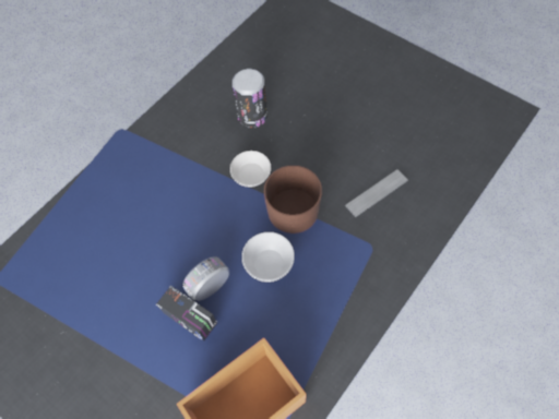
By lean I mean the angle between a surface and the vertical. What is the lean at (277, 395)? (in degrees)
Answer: 90
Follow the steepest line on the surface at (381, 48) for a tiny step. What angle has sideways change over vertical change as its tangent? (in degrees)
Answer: 90
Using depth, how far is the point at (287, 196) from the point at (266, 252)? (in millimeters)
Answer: 133
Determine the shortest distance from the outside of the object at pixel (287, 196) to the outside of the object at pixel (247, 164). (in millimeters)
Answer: 30
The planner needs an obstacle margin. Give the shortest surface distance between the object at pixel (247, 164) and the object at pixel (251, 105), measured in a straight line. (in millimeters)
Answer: 78
